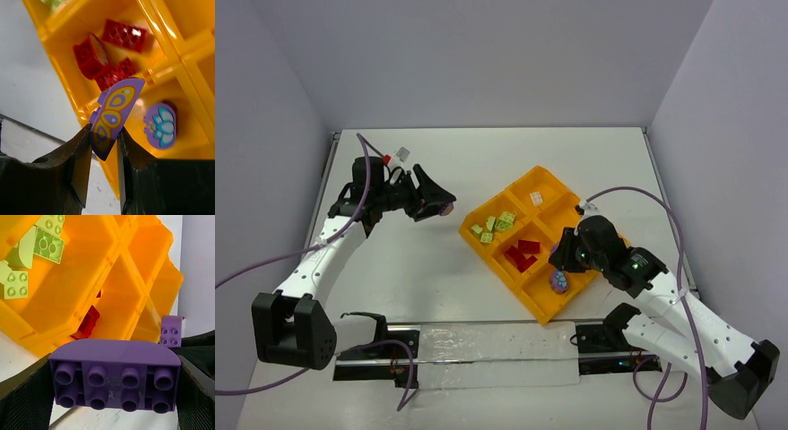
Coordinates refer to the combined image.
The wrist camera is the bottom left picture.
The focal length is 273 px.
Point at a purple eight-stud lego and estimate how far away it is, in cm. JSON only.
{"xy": [115, 376], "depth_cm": 12.8}
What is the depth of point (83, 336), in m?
0.42
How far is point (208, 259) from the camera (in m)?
0.78
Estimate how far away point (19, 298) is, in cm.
33.3
